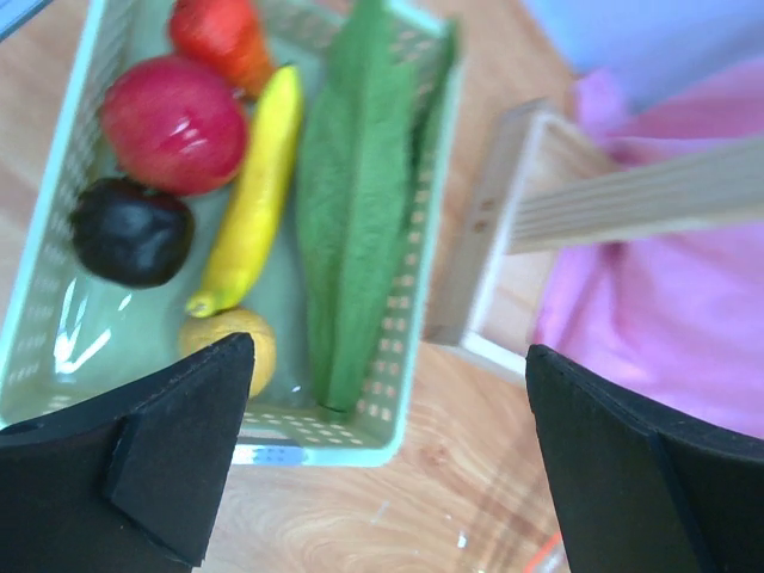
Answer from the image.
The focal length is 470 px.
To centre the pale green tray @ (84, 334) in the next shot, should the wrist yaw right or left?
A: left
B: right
A
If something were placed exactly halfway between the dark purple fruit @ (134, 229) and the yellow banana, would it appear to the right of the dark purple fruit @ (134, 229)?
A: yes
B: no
A
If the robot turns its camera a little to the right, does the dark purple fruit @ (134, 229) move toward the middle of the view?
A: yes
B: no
B
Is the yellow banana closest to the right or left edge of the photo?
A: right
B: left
B
